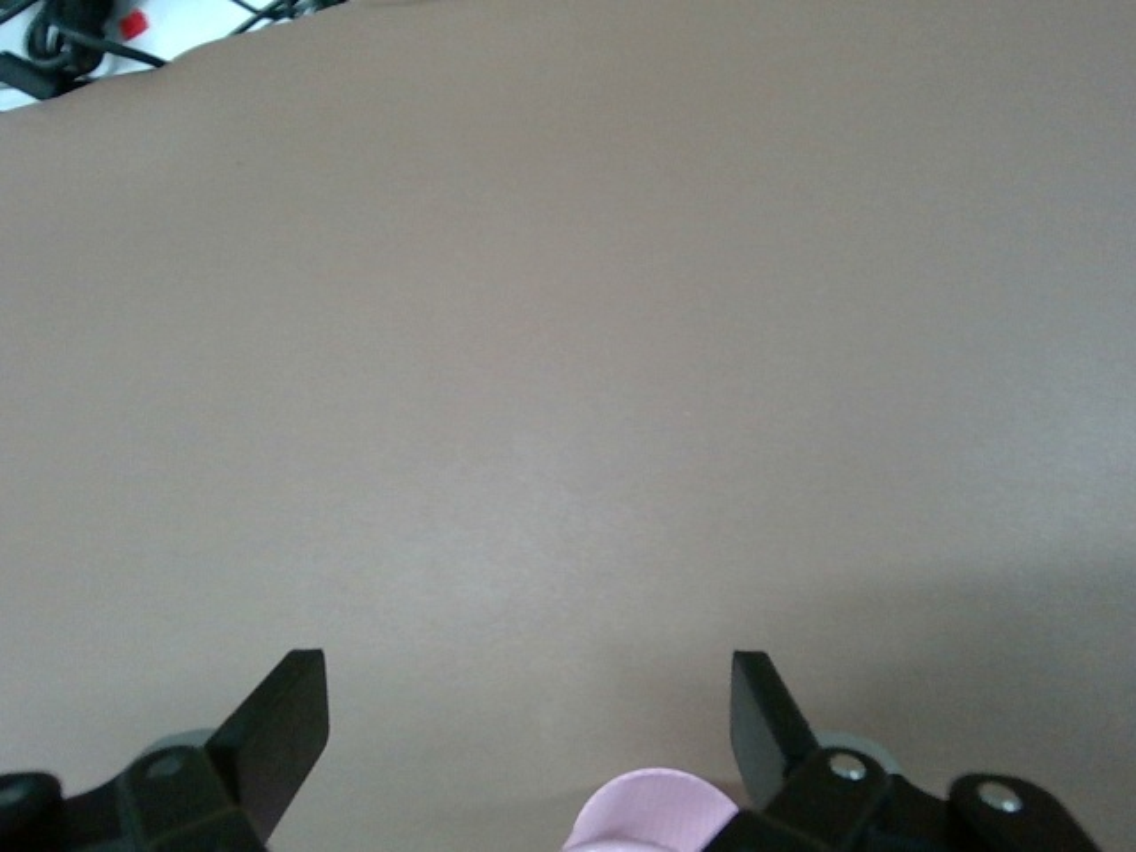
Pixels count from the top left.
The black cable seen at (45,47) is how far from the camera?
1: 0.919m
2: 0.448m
2: 0.448m
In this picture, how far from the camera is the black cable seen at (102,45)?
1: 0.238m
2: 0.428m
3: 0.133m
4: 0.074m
2: 0.428m
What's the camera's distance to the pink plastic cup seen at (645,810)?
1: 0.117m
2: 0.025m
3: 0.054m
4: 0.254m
4: 0.254m
